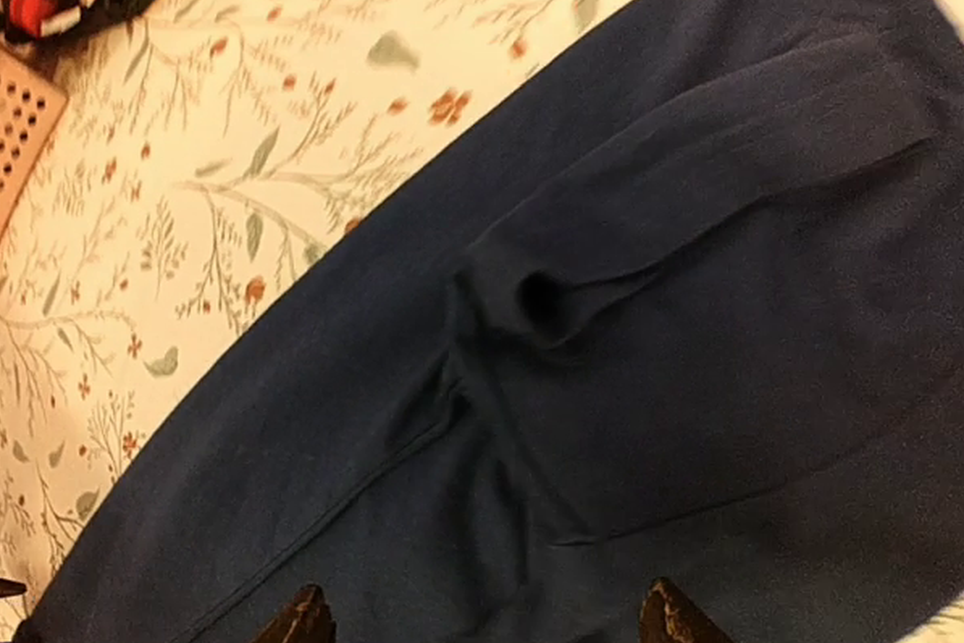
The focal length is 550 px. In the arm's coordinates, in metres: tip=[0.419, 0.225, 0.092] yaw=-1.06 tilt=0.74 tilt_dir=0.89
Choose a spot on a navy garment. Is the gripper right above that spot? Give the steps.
Navy garment: pixel (662, 330)
Going straight down, the gripper lands at: (548, 558)
Error right in the picture ≈ 0.035 m
Error up in the picture ≈ 0.063 m
Picture right, in the arm's axes = (cos(yaw), sin(yaw)) = (cos(-1.06), sin(-1.06)) = (0.489, -0.872)
Picture up, in the arm's axes = (-sin(yaw), cos(yaw)) = (0.872, 0.489)
Move = error right × picture right + error up × picture up = 0.035 × (0.489, -0.872) + 0.063 × (0.872, 0.489) = (0.072, 0.000) m
Target = tip + move = (0.419, 0.225) + (0.072, 0.000) = (0.491, 0.225) m
Length of the move = √(0.072² + 0.000²) = 0.072 m
Lined up (within 0.02 m)? 0.072 ≥ 0.02, so no
